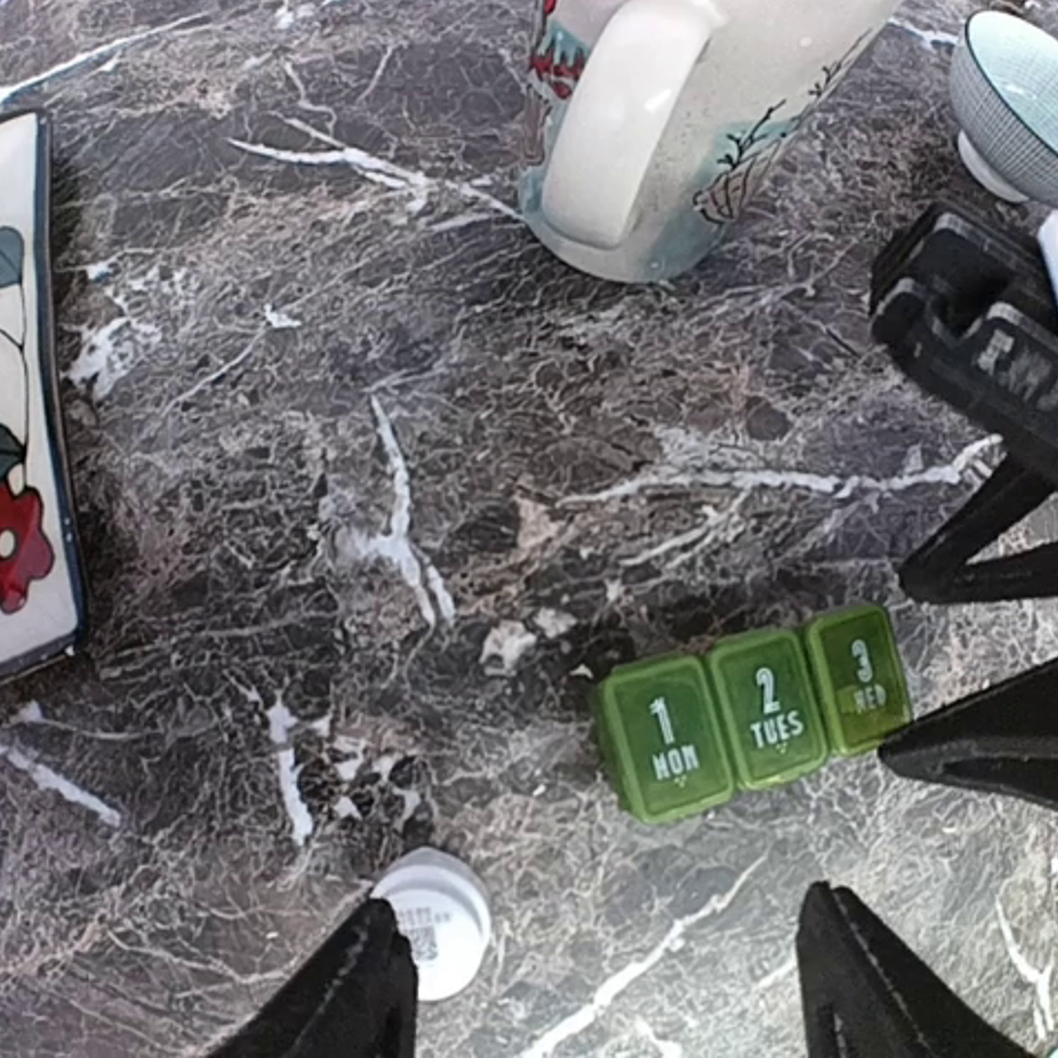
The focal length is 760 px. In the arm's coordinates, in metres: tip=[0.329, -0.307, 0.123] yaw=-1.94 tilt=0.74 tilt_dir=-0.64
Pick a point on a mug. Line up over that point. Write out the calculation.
Mug: pixel (667, 100)
Going straight down, the gripper lands at: (513, 842)
Gap right in the image ≈ 0.010 m
Gap up in the image ≈ 0.134 m
Image right, in the arm's axes = (cos(yaw), sin(yaw)) = (cos(-1.94), sin(-1.94)) = (-0.361, -0.933)
Image up, in the arm's axes = (-sin(yaw), cos(yaw)) = (0.933, -0.361)
Move = gap right * image right + gap up * image up = 0.010 * (-0.361, -0.933) + 0.134 * (0.933, -0.361) = (0.121, -0.058) m
New position = tip + move = (0.329, -0.307) + (0.121, -0.058) = (0.450, -0.365) m
Distance to move = sqrt(0.121^2 + (-0.058)^2) = 0.134 m
Lined up before the move (within 0.02 m)? 0.134 >= 0.02, so no
